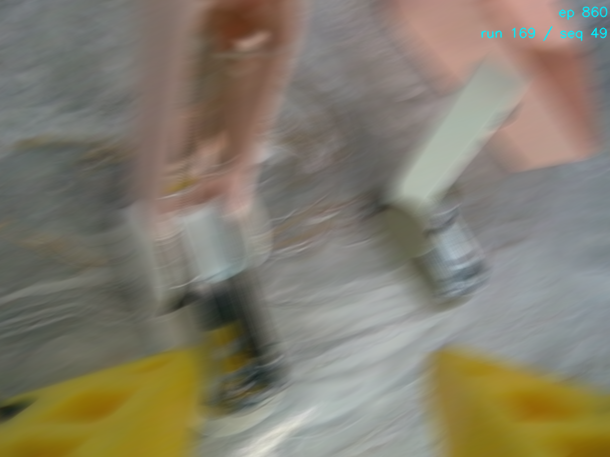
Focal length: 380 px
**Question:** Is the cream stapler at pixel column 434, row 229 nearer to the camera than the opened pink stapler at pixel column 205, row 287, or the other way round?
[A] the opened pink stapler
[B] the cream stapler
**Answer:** A

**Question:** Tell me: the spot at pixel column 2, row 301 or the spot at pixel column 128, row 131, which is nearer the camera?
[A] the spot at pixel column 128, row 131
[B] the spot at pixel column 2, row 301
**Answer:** B

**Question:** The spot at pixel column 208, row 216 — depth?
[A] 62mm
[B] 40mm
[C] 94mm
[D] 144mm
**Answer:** C

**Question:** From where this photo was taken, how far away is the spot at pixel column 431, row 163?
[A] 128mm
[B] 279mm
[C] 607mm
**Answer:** A

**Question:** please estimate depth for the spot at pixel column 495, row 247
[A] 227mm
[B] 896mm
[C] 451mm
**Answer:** A

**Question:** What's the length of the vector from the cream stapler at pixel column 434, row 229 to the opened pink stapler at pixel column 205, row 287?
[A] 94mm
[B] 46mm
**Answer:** A

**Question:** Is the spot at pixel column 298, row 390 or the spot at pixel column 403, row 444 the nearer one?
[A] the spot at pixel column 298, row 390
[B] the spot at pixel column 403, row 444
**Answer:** A

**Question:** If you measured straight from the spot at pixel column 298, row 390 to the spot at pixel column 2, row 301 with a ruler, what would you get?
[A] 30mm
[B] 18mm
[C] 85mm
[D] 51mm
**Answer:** C

